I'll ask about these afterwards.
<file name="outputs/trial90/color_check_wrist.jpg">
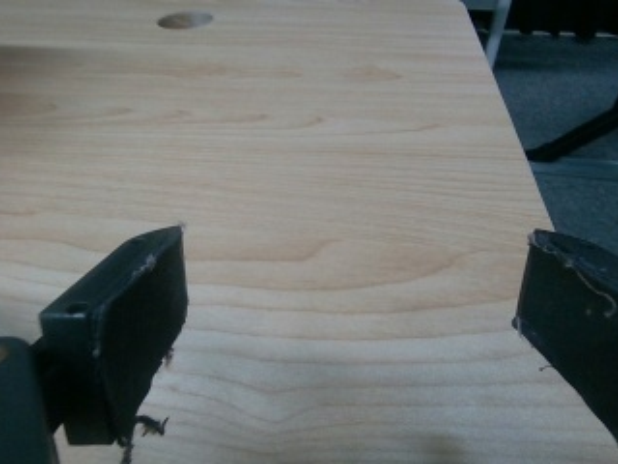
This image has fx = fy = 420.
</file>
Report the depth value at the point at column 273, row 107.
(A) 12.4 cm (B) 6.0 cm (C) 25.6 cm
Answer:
C
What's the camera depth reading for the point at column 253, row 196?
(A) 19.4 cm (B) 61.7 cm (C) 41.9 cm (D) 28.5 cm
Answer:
A
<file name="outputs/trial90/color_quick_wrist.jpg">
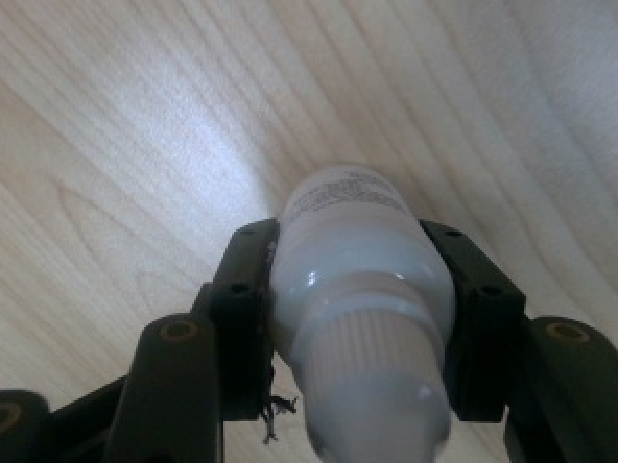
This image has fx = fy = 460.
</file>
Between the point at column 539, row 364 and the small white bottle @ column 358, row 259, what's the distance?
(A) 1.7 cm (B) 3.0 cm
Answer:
B
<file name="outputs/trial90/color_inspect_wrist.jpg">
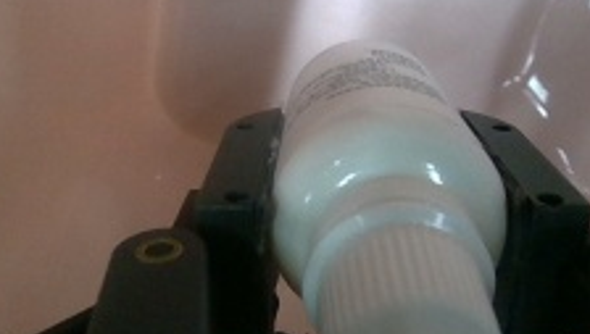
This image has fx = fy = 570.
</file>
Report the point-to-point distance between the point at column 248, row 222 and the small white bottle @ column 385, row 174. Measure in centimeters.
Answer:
1.9 cm
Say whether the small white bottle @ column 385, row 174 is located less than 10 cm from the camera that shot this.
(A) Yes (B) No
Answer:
A
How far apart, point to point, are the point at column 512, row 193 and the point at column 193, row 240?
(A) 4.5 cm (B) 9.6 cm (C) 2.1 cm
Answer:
A
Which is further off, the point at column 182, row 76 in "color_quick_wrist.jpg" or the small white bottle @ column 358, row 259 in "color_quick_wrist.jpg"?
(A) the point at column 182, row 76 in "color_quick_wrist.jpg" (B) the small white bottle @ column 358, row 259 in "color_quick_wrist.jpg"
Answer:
A
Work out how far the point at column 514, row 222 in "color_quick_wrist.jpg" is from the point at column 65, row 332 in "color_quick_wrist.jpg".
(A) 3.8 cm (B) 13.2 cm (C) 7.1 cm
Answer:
B
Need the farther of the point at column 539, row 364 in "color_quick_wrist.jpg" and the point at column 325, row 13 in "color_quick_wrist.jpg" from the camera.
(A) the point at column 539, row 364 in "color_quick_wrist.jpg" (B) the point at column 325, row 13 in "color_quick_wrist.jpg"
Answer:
B
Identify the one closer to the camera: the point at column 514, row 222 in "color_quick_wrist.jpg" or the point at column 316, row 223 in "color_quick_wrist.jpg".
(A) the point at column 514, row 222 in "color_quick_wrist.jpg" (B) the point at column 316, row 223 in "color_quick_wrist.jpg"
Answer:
B
